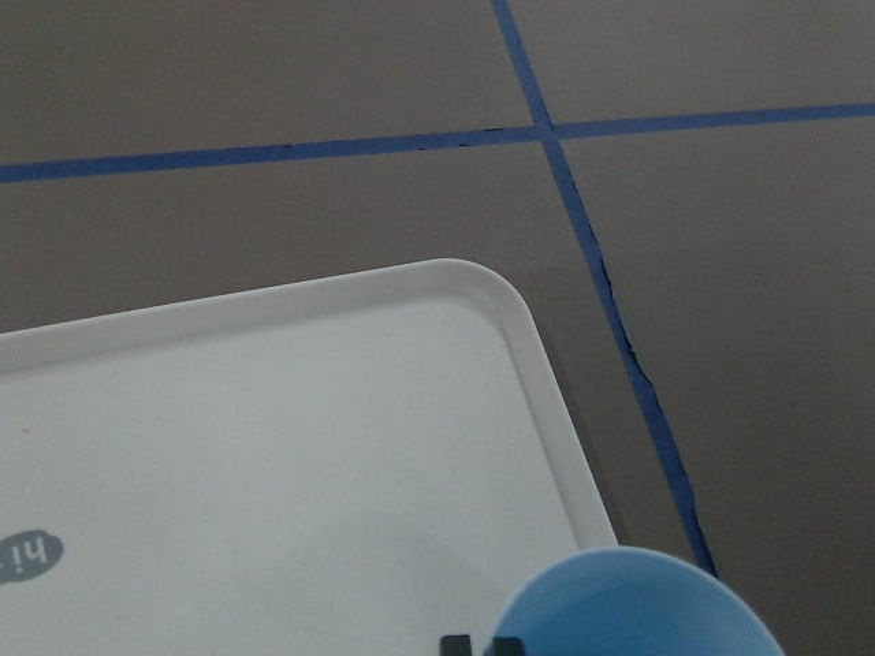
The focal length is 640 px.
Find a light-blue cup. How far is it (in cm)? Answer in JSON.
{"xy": [681, 615], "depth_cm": 19.8}
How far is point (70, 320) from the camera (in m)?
0.254
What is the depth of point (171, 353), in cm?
25.4
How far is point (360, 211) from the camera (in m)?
0.297
